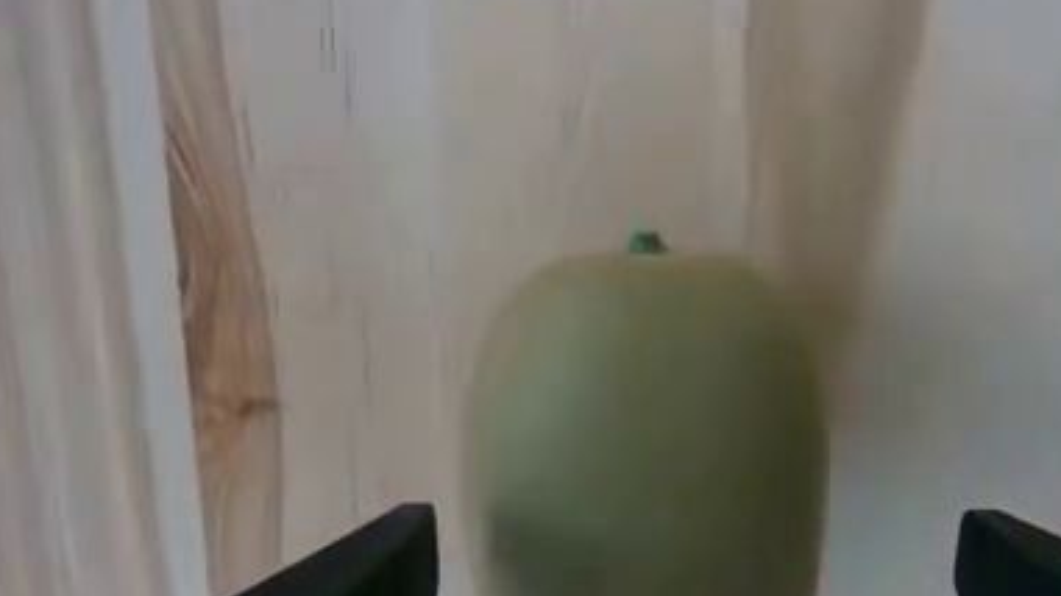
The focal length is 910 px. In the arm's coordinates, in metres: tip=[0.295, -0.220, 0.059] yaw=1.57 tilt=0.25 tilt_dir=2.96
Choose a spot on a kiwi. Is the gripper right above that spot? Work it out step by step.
Kiwi: pixel (644, 494)
Spot straight below the gripper: (689, 545)
Gap right in the picture ≈ -0.006 m
Gap up in the picture ≈ 0.007 m
Picture right, in the arm's axes = (cos(yaw), sin(yaw)) = (cos(1.57), sin(1.57)) = (0.001, 1.000)
Picture up, in the arm's axes = (-sin(yaw), cos(yaw)) = (-1.000, 0.001)
Move = gap right × picture right + gap up × picture up = -0.006 × (0.001, 1.000) + 0.007 × (-1.000, 0.001) = (-0.007, -0.006) m
New position = tip + move = (0.295, -0.220) + (-0.007, -0.006) = (0.288, -0.226) m
Distance to move = √((-0.007)² + (-0.006)²) = 0.009 m
Lined up (within 0.02 m)? 0.009 < 0.02, so yes
